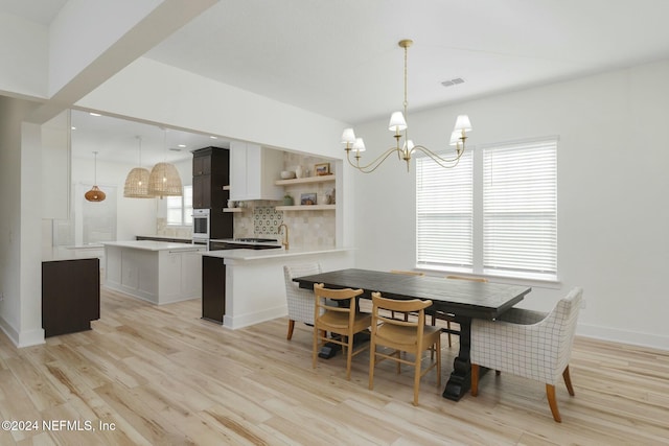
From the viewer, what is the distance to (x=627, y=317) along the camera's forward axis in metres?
3.79

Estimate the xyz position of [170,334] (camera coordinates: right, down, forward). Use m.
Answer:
(-1.84, 1.26, 4.13)

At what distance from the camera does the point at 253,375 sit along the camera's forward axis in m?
3.05

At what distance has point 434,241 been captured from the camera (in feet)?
16.7

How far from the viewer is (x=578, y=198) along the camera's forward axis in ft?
13.2

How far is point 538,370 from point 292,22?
10.0 feet

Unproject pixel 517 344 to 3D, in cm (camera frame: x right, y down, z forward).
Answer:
(125, 82, 249)

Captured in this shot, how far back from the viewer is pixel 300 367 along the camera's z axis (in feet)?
10.6

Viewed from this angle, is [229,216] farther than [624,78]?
Yes

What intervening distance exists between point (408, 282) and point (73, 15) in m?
3.24

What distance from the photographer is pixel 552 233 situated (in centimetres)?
422

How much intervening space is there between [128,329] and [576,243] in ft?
17.1

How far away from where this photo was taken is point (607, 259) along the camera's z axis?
3.88 meters

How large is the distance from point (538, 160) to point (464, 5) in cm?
236

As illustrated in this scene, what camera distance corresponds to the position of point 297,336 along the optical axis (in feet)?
13.4

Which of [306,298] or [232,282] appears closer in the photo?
[306,298]

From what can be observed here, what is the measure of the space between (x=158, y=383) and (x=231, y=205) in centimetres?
497

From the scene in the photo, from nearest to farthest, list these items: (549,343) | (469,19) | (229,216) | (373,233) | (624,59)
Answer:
1. (549,343)
2. (469,19)
3. (624,59)
4. (373,233)
5. (229,216)

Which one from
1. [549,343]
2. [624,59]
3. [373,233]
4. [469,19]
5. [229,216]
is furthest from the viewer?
[229,216]

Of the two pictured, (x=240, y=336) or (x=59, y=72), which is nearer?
(x=59, y=72)

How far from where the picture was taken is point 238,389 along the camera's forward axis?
2.80 meters

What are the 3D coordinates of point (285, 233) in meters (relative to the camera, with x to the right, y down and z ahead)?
(-0.83, 0.18, 6.29)

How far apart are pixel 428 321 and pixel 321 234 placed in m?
2.39
